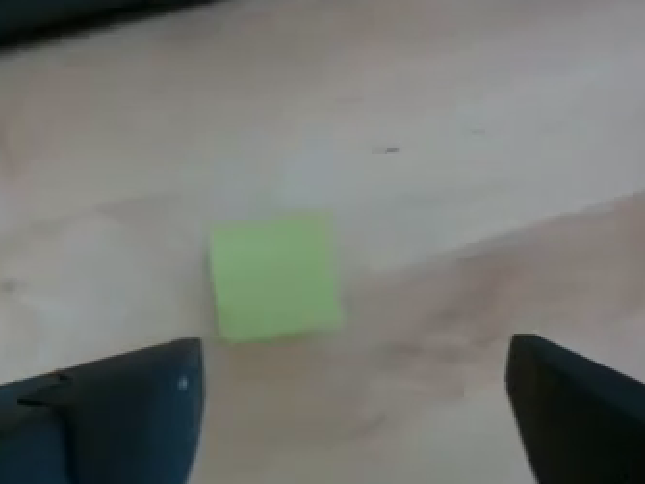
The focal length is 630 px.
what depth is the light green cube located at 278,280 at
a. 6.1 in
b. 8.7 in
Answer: a.
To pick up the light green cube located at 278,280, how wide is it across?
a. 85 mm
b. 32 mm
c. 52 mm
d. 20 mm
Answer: b.
